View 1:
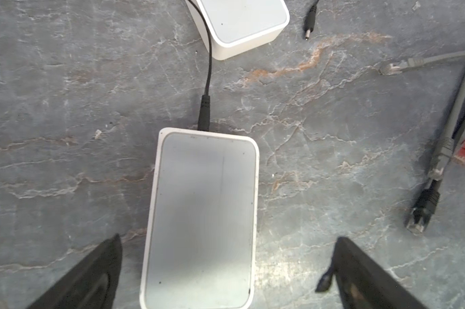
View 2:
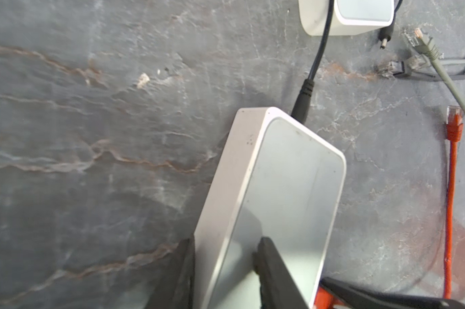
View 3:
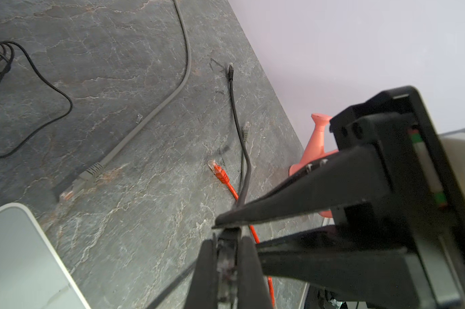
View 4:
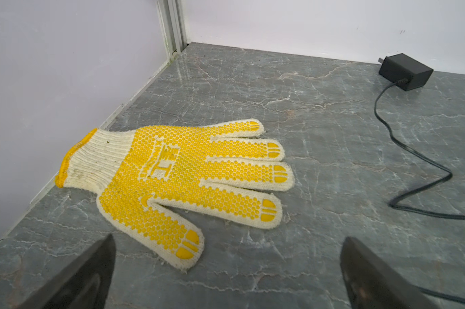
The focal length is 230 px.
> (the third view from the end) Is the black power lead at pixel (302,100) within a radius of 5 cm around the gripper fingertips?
no
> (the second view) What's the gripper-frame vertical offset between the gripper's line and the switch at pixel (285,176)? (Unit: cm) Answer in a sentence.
In the tool frame, the switch at pixel (285,176)'s up/down displacement from the approach line is 2.2 cm up.
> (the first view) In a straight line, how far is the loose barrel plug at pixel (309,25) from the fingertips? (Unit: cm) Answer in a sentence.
From the fingertips, the distance to the loose barrel plug at pixel (309,25) comes to 19.6 cm.
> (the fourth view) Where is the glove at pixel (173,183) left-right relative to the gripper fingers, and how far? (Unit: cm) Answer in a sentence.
The TCP must translate sideways to align with the glove at pixel (173,183), by 4.5 cm left.
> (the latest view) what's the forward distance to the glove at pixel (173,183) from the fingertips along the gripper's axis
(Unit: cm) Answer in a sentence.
For the fingertips to be even with the glove at pixel (173,183), the arm must advance 11.7 cm.
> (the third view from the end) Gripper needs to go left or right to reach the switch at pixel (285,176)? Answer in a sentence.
To center on the switch at pixel (285,176), the arm must translate right.
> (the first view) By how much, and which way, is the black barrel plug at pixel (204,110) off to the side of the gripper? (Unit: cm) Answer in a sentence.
The horizontal offset in the image from the tool tip to the black barrel plug at pixel (204,110) is 1.0 cm left.
